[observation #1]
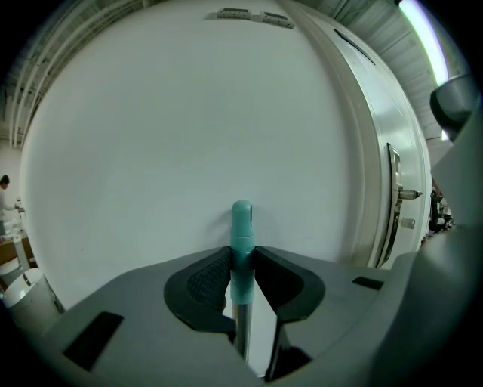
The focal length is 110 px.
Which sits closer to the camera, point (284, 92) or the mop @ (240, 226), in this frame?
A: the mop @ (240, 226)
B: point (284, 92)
A
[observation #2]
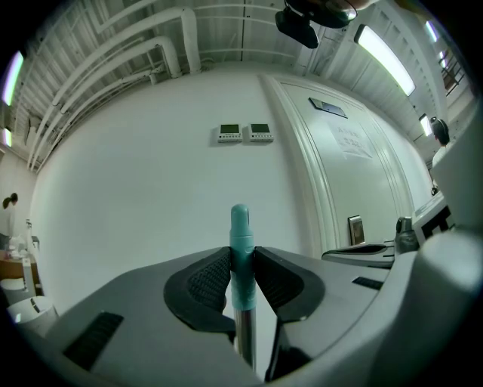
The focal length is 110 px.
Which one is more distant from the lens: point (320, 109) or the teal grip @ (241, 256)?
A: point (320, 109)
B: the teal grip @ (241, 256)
A
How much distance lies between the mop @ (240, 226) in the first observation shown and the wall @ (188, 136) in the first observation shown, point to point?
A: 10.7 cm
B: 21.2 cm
A
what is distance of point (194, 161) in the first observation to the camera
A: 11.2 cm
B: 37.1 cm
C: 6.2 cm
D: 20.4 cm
A
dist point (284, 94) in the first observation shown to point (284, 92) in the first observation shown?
0.5 cm
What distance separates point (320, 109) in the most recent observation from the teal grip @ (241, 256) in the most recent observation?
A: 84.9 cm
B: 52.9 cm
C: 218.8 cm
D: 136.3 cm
A
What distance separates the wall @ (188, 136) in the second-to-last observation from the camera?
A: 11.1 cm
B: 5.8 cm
A
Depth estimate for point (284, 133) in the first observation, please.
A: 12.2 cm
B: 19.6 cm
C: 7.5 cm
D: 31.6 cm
A
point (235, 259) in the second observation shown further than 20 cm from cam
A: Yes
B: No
B
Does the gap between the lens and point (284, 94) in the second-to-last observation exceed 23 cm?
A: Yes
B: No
B
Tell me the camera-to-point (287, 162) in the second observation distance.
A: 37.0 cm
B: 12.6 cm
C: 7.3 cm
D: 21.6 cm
A
